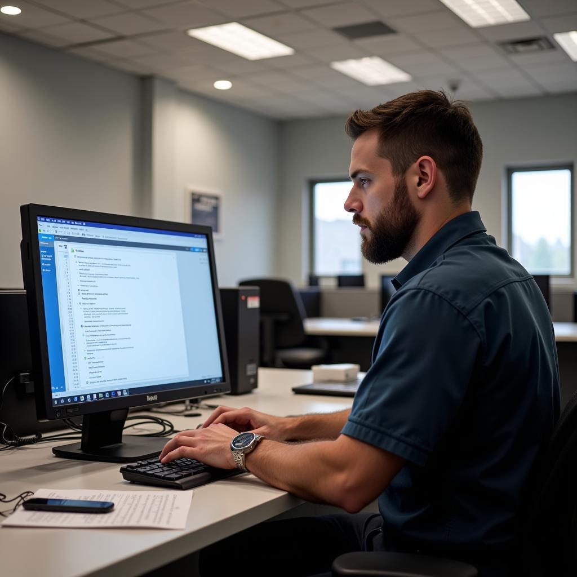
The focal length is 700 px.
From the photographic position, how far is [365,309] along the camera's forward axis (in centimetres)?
566

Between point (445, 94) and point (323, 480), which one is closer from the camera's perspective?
point (323, 480)

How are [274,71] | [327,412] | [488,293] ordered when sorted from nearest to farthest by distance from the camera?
1. [488,293]
2. [327,412]
3. [274,71]

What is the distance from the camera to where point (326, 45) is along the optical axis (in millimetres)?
5391

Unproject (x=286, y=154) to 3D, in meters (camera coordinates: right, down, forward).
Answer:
(-0.02, -1.62, 8.38)

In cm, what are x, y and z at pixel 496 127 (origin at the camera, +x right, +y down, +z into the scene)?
(215, -166, 718)

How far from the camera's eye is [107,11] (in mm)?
4648

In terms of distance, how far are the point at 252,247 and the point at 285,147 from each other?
4.61 ft

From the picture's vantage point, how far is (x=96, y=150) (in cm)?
581

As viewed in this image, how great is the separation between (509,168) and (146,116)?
3.76m

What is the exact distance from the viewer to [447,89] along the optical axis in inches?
259

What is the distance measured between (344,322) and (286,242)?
3.32 meters

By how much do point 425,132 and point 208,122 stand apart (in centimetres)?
622

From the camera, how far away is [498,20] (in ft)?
15.9

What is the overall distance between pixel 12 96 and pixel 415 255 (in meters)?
4.69

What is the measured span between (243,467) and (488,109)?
681 centimetres

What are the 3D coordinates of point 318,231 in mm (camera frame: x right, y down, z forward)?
(357, -690, 8391)

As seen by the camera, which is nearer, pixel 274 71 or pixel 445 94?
pixel 445 94

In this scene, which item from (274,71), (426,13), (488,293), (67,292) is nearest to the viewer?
(488,293)

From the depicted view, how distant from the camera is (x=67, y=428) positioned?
154cm

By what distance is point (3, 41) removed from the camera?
5.02m

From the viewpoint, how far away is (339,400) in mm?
1895

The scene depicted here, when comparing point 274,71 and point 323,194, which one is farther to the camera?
point 323,194
